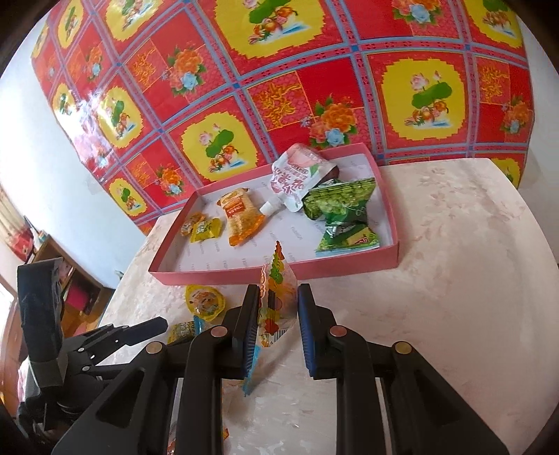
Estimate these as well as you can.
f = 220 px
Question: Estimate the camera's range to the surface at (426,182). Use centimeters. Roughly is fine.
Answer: 20 centimeters

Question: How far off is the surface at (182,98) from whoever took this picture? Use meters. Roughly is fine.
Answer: 0.23 meters

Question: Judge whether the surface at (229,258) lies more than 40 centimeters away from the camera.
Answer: Nope

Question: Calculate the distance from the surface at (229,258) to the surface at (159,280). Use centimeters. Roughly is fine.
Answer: 10 centimeters

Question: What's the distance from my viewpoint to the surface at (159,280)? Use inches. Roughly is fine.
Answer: 10 inches

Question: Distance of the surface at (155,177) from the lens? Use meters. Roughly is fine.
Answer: 0.34 meters

